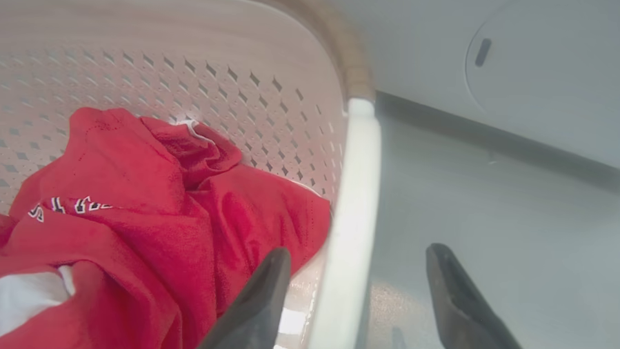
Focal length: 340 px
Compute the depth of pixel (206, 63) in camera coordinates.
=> 178 mm
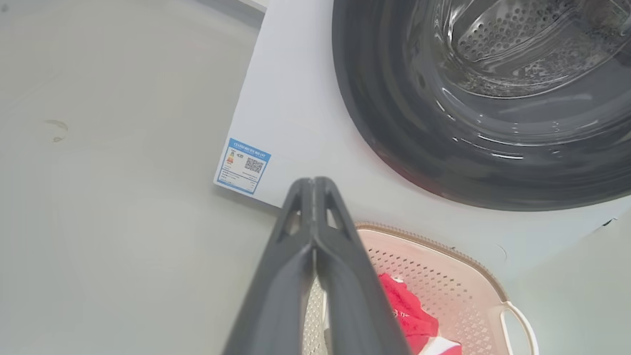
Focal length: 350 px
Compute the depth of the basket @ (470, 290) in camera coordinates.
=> 559 mm
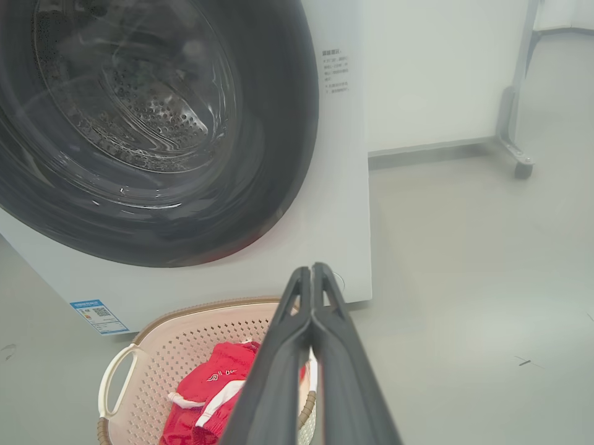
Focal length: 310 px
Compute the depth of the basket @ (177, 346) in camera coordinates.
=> 517 mm
